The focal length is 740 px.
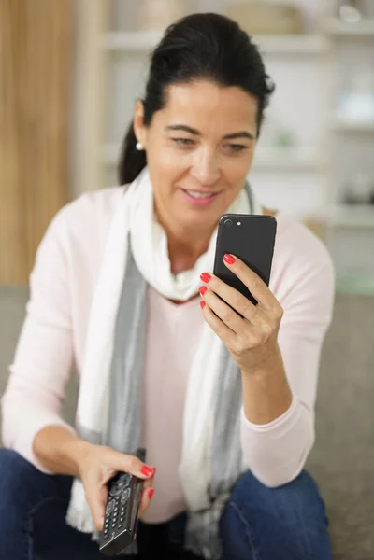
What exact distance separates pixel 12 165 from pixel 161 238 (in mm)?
2442

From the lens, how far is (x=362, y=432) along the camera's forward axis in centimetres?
123

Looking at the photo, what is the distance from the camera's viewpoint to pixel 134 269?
113cm

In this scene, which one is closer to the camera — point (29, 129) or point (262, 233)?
point (262, 233)

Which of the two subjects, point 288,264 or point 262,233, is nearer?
point 262,233

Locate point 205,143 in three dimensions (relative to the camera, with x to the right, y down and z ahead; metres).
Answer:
(0.02, -0.18, 0.98)

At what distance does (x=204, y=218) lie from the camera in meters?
1.03

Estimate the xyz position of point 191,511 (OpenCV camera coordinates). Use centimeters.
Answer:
(1, 33, 107)

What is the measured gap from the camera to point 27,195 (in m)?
3.46

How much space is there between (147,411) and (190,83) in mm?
472

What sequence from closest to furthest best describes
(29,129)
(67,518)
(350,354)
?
1. (67,518)
2. (350,354)
3. (29,129)

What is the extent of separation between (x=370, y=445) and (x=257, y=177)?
8.43 feet

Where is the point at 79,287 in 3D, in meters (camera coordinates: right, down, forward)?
(-0.16, 0.01, 1.11)

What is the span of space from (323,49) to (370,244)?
0.99m

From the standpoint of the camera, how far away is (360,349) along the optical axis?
60.2 inches

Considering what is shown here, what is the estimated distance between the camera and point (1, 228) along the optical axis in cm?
346

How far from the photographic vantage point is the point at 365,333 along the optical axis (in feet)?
5.34

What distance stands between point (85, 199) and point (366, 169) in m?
2.73

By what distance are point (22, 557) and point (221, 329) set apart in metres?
0.38

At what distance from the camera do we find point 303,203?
3.66 metres

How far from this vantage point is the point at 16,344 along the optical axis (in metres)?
1.50

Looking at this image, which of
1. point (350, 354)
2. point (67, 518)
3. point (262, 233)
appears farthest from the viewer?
point (350, 354)

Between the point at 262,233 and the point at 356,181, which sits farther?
the point at 356,181
